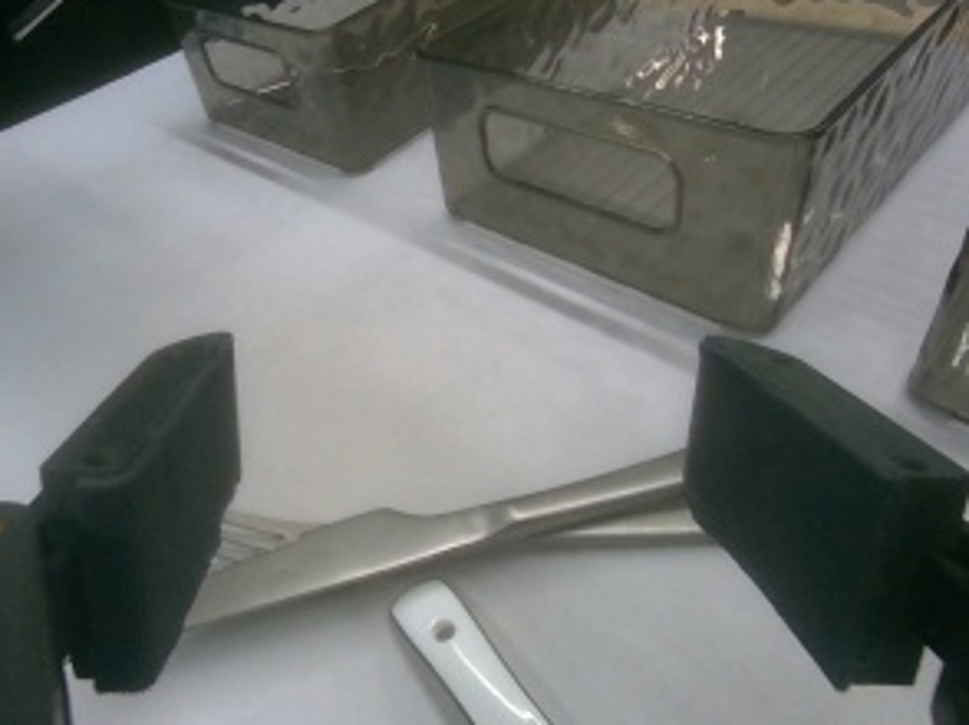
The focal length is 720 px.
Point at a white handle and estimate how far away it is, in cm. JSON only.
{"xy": [440, 627], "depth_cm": 18.1}
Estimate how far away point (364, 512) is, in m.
0.221
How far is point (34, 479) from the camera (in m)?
0.255
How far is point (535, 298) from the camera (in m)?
0.279
